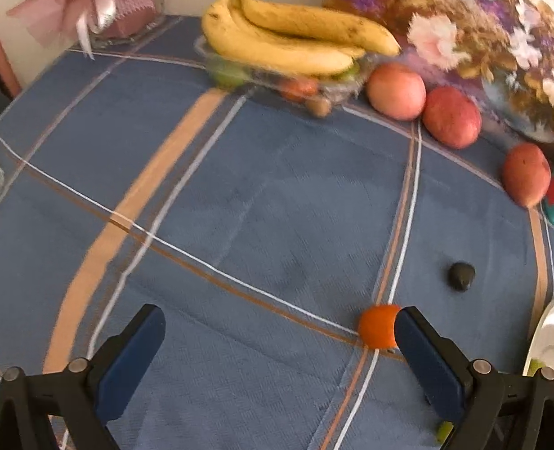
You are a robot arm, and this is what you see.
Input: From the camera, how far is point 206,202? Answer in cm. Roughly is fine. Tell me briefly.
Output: That's 22 cm.
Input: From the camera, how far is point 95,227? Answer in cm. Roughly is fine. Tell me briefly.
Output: That's 21 cm.
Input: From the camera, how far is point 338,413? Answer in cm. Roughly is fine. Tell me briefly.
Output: That's 16 cm.
